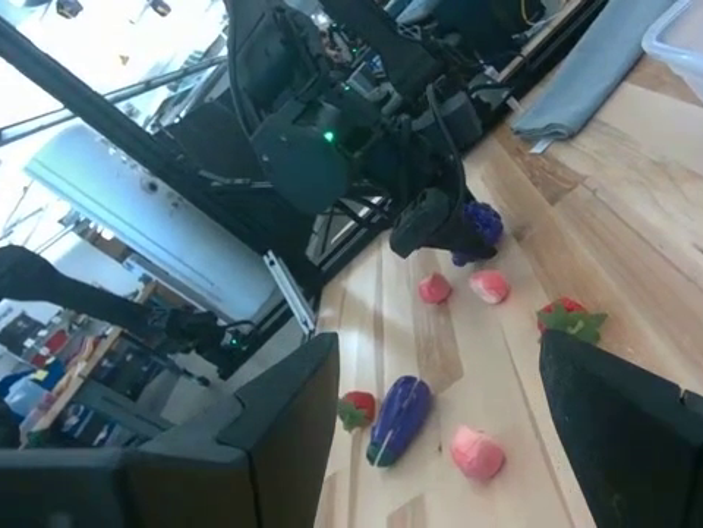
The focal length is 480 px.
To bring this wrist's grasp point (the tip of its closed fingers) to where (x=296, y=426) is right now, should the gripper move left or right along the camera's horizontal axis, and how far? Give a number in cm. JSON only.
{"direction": "left", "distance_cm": 2.9}

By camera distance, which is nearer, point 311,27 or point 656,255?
point 656,255

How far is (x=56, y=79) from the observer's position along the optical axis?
2.211 feet

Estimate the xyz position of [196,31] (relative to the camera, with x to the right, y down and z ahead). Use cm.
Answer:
(-129.3, -196.2, 415.8)

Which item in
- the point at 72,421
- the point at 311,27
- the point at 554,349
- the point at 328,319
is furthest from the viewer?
the point at 72,421

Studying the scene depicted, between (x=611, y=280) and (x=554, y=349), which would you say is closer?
(x=554, y=349)

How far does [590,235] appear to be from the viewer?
35.7 cm

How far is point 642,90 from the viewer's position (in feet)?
1.394

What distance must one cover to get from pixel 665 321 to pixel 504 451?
0.125 metres

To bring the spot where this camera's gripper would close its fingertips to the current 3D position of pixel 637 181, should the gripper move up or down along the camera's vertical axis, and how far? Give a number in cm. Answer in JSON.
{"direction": "up", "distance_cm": 8.4}

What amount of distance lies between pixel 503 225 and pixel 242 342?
0.597 m

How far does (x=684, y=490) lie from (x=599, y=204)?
360 mm

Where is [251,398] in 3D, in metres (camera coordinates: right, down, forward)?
(-0.015, 0.021, 0.075)

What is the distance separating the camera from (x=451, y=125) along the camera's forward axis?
40.1cm

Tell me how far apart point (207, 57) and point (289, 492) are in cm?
460.5

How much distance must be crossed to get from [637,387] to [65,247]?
476.8cm

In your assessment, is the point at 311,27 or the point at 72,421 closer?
the point at 311,27

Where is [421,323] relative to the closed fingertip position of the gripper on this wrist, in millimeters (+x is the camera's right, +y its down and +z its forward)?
(50, 41, 371)

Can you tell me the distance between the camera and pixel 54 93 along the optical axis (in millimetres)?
677

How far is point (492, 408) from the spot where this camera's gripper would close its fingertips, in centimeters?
24.5

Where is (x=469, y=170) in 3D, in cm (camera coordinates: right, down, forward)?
(16.1, -12.7, 63.8)

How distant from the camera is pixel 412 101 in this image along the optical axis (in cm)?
42.4

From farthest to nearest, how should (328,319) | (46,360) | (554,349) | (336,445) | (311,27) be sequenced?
(46,360)
(328,319)
(336,445)
(311,27)
(554,349)

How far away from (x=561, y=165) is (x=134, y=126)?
1.921ft

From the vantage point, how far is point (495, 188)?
1.764 ft

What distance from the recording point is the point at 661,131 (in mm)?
365

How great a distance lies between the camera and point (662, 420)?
61mm
